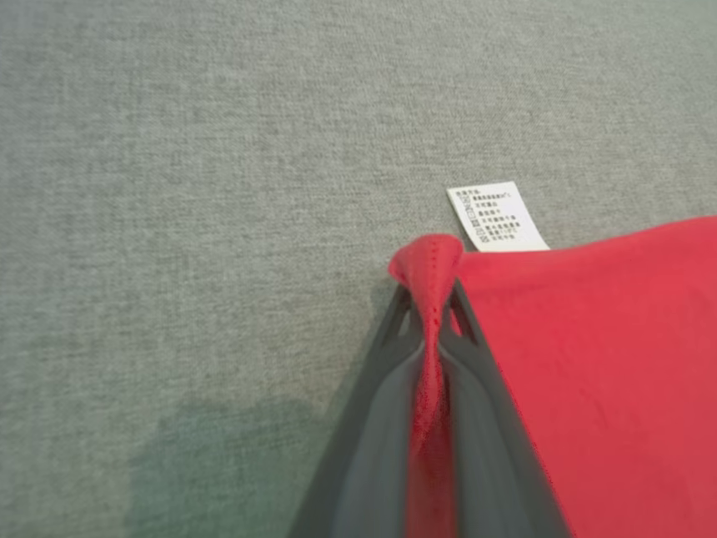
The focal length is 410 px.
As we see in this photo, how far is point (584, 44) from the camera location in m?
0.172

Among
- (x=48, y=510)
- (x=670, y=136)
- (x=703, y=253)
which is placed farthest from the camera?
(x=670, y=136)

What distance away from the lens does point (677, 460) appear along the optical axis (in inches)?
4.16

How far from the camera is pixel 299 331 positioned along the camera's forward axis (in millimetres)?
107

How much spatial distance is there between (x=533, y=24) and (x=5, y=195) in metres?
0.199

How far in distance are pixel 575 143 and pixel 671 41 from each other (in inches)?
4.77

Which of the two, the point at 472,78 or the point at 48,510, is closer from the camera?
the point at 48,510

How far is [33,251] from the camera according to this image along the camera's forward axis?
0.105 meters

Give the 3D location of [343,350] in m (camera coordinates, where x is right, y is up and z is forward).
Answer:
(-0.004, -0.021, 0.107)

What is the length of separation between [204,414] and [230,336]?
1.8 cm

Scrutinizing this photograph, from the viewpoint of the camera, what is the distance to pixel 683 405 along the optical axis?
4.43 inches

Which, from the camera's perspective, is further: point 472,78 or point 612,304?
point 472,78

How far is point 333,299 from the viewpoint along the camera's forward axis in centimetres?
11.1

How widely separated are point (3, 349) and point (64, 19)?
0.326ft

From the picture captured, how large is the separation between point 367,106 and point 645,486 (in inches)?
5.60

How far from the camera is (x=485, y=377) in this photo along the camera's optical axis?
0.071 meters

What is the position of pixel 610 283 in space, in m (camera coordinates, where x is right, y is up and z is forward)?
(0.084, -0.005, 0.125)

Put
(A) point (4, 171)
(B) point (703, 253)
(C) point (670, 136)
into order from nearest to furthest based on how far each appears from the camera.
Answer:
(A) point (4, 171), (B) point (703, 253), (C) point (670, 136)

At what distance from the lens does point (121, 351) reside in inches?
3.95

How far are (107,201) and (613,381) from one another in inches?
5.86

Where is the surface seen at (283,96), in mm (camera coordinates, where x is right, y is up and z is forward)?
(-23, 55, 131)

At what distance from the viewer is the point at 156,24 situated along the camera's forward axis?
0.440ft

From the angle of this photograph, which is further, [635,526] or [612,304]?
[612,304]
